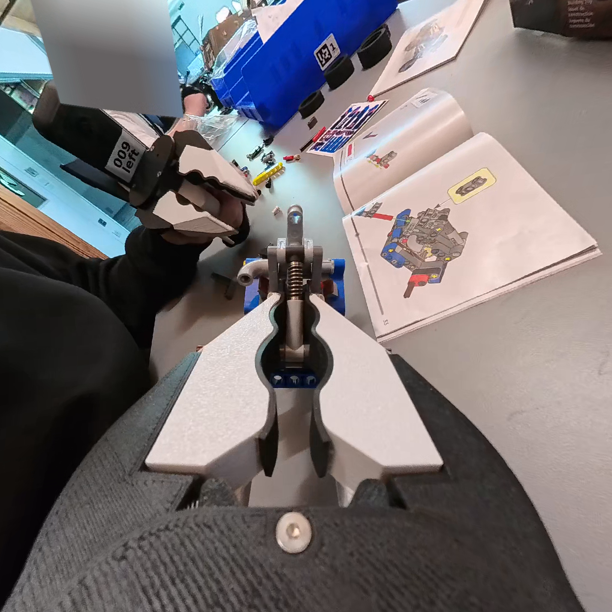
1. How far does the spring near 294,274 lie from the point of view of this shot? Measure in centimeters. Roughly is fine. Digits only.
13
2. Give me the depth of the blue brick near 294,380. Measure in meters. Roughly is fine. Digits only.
0.14
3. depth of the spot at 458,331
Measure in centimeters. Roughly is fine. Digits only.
15
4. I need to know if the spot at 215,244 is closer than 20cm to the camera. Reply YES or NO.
NO.
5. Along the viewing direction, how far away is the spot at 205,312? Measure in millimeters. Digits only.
327
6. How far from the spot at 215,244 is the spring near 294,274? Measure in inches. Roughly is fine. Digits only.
13
